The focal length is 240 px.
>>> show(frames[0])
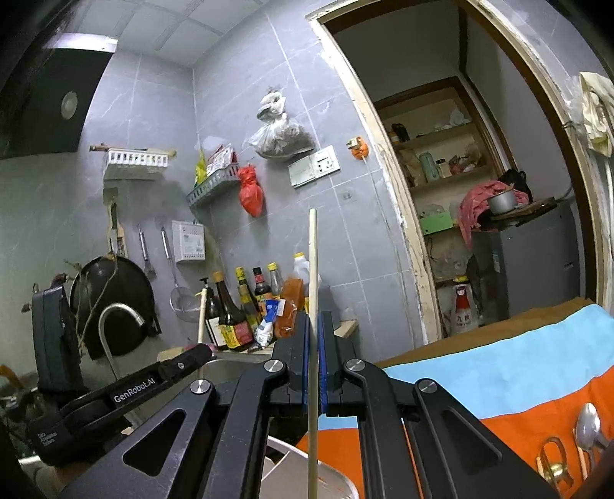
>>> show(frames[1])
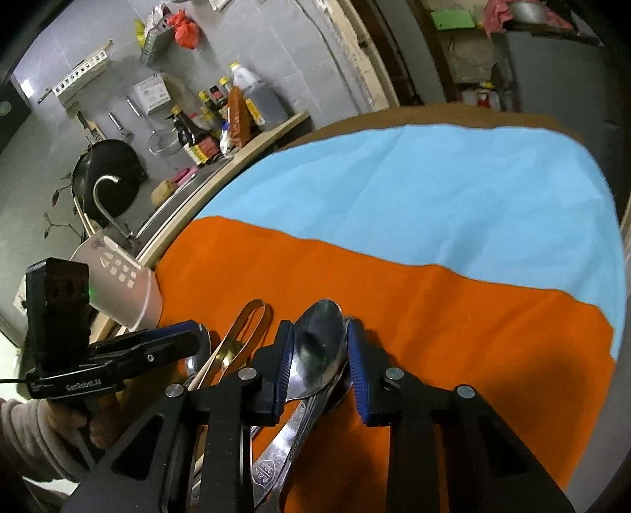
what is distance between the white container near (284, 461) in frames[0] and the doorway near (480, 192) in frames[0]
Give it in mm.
Around 1739 mm, point to point.
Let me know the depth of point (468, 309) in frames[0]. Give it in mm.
1271 mm or so.
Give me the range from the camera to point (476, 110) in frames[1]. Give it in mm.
About 171 mm.
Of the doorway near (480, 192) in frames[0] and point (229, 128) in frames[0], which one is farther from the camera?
My answer is the doorway near (480, 192) in frames[0].
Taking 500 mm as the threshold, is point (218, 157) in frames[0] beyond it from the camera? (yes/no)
yes
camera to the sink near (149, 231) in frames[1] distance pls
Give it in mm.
Maybe 703 mm.
